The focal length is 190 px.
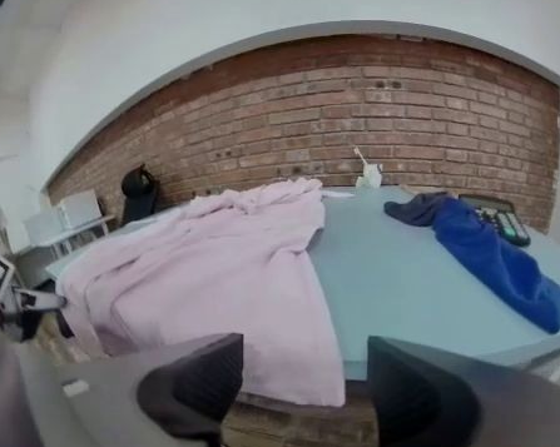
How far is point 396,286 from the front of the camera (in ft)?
0.409

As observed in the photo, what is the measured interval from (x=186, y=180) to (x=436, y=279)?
1198 millimetres

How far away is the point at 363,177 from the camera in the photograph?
2.308 ft

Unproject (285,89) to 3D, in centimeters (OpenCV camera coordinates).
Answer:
(1.0, -60.0, 76.6)

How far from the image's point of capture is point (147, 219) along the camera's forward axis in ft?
2.110

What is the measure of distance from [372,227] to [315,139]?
624 millimetres

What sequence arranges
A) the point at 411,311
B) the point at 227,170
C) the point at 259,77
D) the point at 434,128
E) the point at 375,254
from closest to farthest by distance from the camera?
the point at 411,311 < the point at 375,254 < the point at 434,128 < the point at 259,77 < the point at 227,170

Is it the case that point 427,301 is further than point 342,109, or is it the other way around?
point 342,109

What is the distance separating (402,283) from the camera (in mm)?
126

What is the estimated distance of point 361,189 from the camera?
673mm

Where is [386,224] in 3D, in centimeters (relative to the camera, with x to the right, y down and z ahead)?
(18.4, -0.1, 29.7)

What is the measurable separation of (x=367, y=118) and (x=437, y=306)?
0.824 meters

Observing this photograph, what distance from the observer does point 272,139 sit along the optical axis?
851 millimetres

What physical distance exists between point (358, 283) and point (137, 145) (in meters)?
1.527

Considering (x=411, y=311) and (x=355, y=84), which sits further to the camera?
(x=355, y=84)

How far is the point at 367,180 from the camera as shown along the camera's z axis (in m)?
0.690

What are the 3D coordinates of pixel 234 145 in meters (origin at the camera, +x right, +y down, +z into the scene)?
(-0.226, -0.385, 0.914)

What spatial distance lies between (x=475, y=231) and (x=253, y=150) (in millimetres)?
892

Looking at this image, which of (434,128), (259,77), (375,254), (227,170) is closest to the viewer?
(375,254)

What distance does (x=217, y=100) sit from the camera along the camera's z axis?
869 mm

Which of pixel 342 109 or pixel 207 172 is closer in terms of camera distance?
pixel 342 109

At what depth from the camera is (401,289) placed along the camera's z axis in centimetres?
12.1

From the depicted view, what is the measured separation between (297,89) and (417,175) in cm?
64.8
